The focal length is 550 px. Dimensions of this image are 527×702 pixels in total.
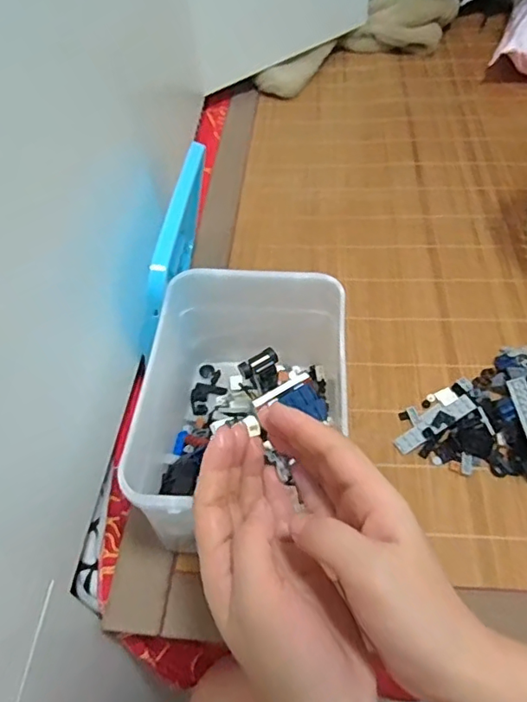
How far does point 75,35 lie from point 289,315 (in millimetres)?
497

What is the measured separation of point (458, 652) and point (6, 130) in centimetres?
69.6

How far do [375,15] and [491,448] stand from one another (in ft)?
2.744

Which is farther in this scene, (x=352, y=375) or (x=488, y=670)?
(x=352, y=375)

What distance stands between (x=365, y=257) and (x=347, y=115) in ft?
1.092

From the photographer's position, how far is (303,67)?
923 millimetres

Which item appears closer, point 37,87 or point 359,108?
point 37,87

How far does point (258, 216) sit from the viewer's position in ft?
2.321

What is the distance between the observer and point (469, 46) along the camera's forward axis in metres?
0.954

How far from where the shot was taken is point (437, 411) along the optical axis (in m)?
0.500

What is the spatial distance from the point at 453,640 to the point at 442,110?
801 mm

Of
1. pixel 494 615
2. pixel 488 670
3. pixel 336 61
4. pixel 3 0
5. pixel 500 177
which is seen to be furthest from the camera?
pixel 336 61

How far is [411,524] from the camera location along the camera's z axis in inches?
10.61

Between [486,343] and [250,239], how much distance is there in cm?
29.8

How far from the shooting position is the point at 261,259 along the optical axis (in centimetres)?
64.2

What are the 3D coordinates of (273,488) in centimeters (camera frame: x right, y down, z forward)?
(0.6, 8.1, 33.0)

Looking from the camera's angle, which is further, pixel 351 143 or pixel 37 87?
pixel 351 143

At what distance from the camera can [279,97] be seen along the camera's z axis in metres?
0.904

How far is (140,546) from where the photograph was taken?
445mm

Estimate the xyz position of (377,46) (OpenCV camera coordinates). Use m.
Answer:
(0.206, -0.551, 0.982)

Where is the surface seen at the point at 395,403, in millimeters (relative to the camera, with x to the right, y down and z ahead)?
(124, 49, 523)

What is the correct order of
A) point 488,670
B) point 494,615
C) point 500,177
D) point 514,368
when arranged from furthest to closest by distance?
point 500,177 > point 514,368 > point 494,615 > point 488,670

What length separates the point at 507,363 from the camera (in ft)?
1.734
